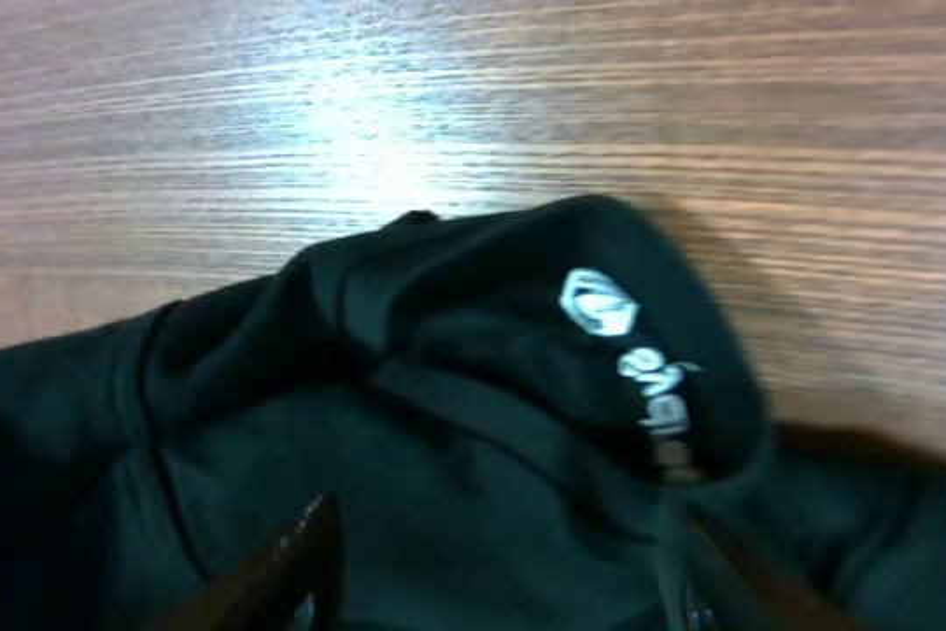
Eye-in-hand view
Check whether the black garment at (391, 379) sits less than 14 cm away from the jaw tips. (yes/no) Yes
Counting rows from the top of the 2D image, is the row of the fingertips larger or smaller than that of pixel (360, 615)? Smaller
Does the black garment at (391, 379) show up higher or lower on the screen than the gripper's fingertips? Higher
